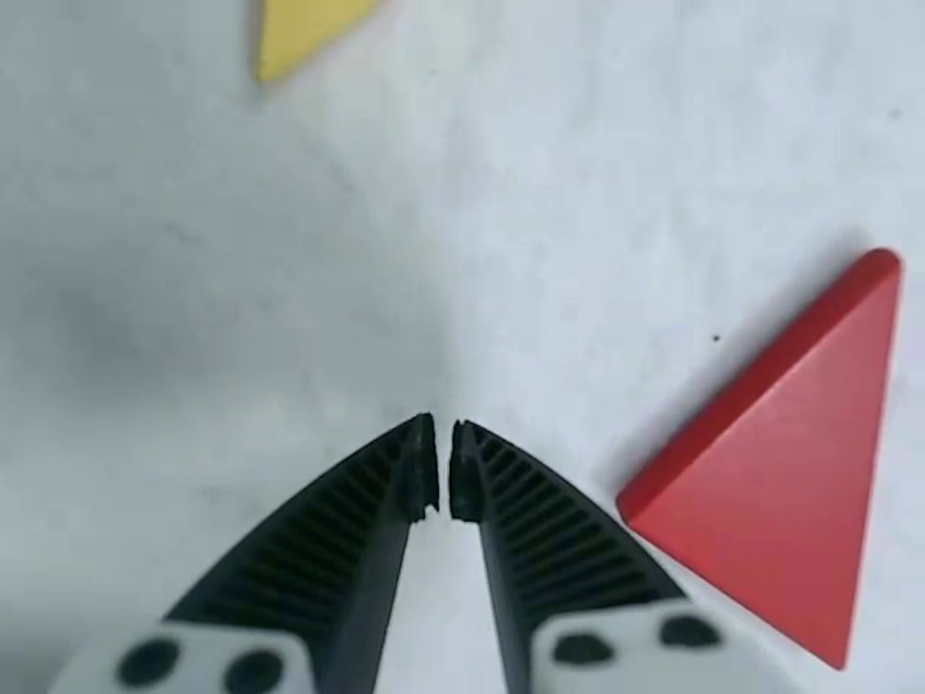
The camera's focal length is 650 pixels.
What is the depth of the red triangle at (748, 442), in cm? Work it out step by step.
Real size ~ 3.6 cm
Edges: (677, 432), (875, 461)
Size in the image = sqrt((875 - 677)**2 + (461 - 432)**2) = 200 px
Depth = focal length * real size / size in the image = 650 * 3.6 / 200 = 11.7 cm
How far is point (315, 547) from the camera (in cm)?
9.2
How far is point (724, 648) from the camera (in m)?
0.071
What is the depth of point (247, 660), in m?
0.072
